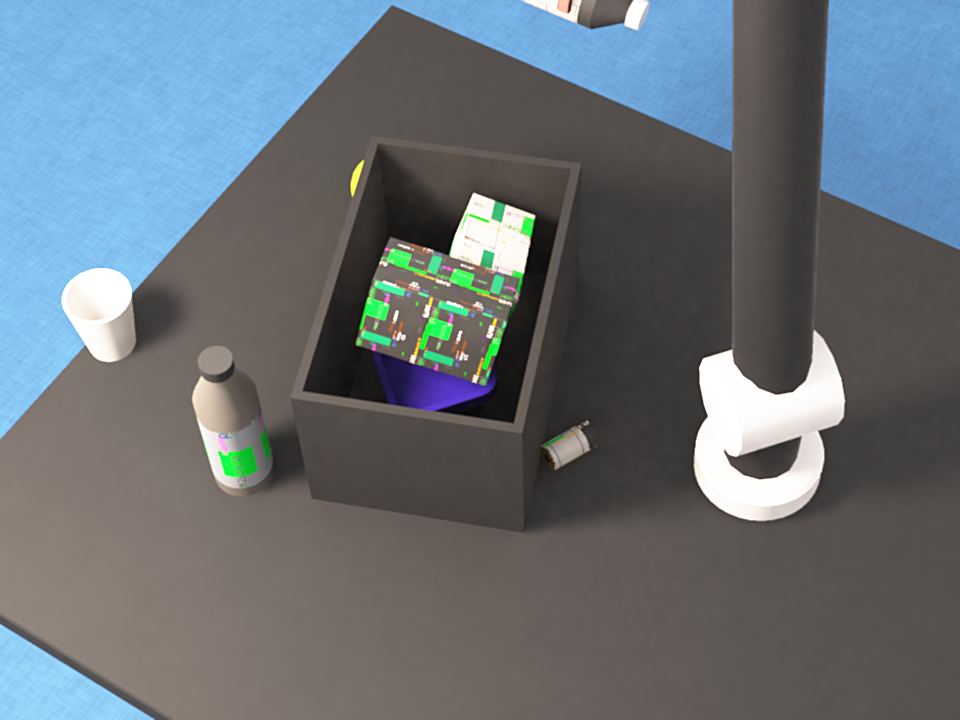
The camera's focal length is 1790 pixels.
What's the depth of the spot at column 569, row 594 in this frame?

Maybe 1.59 m.

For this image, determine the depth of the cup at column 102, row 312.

Approximately 1.76 m.

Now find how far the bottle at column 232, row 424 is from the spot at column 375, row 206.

Approximately 0.28 m.

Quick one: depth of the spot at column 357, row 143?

Around 1.90 m.

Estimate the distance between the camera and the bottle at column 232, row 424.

I'd estimate 1.56 m.

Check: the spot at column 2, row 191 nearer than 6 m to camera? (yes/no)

Yes

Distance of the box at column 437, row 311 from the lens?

That's 1.54 m.

